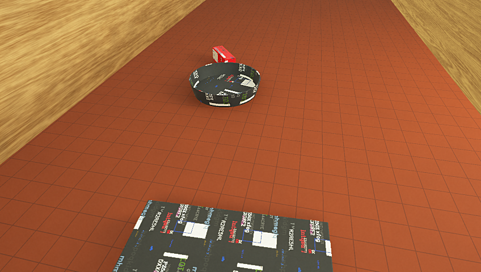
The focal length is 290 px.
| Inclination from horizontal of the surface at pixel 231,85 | 0° |
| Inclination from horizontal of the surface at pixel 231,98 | 78° |
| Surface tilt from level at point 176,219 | 0° |
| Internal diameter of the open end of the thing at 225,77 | 9.9 centimeters |
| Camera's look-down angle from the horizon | 39° |
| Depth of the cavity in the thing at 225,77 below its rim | 1.8 centimeters |
